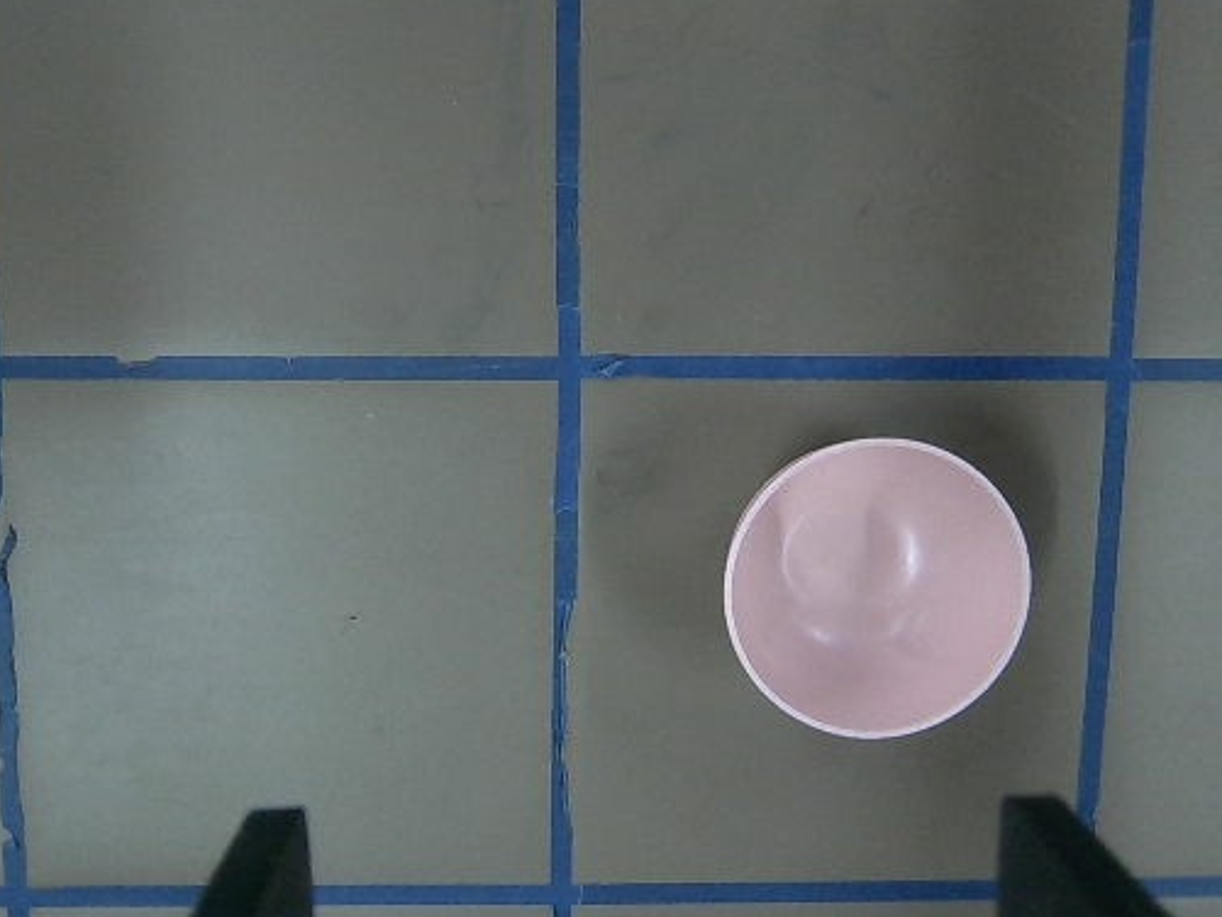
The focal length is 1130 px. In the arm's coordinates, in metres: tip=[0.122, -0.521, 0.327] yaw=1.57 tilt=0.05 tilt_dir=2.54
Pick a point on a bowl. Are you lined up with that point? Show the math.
Bowl: at (881, 557)
Going straight down, the gripper lands at: (576, 506)
Offset right in the image ≈ 0.131 m
Offset up in the image ≈ -0.026 m
Image right, in the arm's axes = (cos(yaw), sin(yaw)) = (cos(1.57), sin(1.57)) = (0.001, 1.000)
Image up, in the arm's axes = (-sin(yaw), cos(yaw)) = (-1.000, 0.001)
Move = offset right × image right + offset up × image up = 0.131 × (0.001, 1.000) + (-0.026) × (-1.000, 0.001) = (0.026, 0.131) m
Goal = tip + move = (0.122, -0.521) + (0.026, 0.131) = (0.148, -0.390) m
Length of the move = √(0.026² + 0.131²) = 0.134 m
Lined up (within 0.02 m)? 0.134 ≥ 0.02, so no
